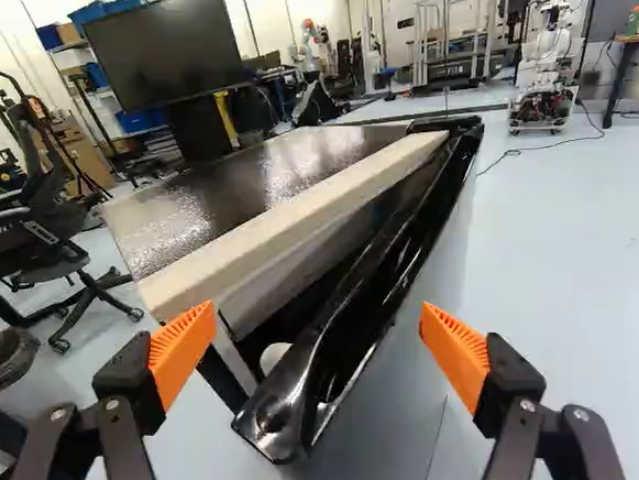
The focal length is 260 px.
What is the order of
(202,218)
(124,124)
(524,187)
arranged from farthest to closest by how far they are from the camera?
(124,124)
(524,187)
(202,218)

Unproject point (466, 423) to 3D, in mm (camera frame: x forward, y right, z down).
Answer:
(727, 424, 527)

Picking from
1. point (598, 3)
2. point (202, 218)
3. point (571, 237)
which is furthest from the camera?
point (598, 3)

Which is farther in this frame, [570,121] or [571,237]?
[570,121]

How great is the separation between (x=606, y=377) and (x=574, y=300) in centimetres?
33.4

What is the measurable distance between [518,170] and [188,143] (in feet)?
12.131

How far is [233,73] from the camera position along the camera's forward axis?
3.310 m

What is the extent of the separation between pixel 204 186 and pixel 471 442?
0.914m

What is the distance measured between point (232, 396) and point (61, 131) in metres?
4.988

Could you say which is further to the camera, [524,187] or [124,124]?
[124,124]

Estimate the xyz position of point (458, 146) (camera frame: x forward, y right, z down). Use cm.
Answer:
(36.2, 19.0, -12.7)

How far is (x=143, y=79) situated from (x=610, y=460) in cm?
421.2

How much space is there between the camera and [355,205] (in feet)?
0.942

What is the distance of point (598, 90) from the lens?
105.62 inches

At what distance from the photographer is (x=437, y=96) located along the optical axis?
214.73 inches

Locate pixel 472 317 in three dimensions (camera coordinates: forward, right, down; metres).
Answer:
(1.017, 0.602, 0.306)

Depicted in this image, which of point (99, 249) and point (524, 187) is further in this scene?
point (99, 249)

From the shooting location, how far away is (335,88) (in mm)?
7723

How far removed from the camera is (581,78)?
107.87 inches

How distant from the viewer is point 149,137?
415.1 cm

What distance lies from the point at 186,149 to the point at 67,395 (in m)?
3.197

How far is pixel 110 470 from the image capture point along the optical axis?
77 mm

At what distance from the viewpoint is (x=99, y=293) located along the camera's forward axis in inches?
55.94
